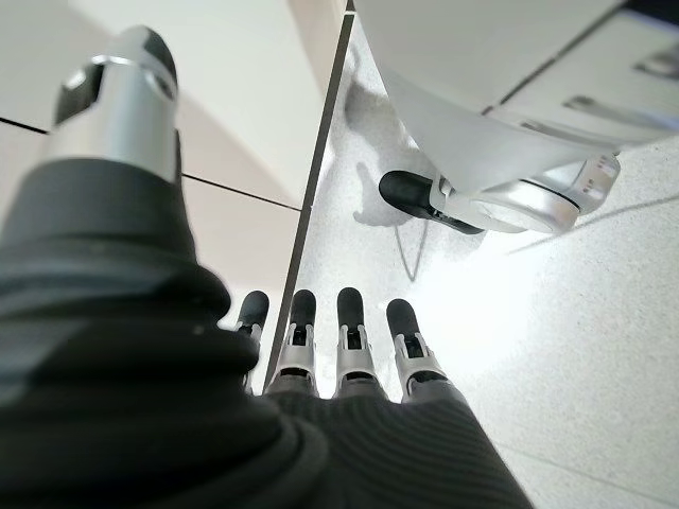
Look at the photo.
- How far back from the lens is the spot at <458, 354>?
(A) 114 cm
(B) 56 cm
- B
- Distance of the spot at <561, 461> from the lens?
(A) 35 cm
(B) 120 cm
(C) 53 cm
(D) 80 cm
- C
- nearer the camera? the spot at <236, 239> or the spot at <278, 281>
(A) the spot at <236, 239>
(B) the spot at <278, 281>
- A
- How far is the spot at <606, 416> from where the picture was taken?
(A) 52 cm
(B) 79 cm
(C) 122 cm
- A
